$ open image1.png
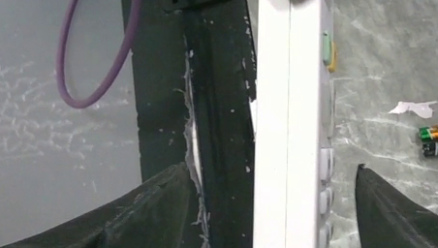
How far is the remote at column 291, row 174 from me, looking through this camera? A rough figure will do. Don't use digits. Twelve centimetres
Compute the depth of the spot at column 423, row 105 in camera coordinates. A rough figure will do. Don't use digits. Thirty-two centimetres
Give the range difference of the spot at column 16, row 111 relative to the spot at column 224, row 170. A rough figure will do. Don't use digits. Nine centimetres
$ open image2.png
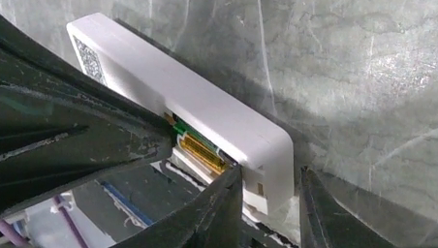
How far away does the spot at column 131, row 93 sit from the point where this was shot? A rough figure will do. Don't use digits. Twenty centimetres
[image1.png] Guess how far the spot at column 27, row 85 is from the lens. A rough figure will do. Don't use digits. Forty-six centimetres
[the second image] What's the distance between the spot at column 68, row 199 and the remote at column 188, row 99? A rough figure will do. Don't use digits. Thirty-three centimetres
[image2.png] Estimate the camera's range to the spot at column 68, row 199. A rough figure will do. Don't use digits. Forty-six centimetres
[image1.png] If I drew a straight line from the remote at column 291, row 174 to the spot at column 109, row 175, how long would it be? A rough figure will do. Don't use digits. Thirty-one centimetres
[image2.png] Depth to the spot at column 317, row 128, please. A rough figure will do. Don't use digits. Fourteen centimetres
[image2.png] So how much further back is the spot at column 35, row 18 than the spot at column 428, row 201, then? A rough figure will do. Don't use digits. Twenty-five centimetres
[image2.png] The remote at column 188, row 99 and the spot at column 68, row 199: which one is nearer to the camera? The remote at column 188, row 99
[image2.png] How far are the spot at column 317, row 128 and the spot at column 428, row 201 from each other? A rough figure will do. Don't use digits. Four centimetres
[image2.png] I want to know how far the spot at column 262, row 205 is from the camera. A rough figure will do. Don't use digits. Fifteen centimetres
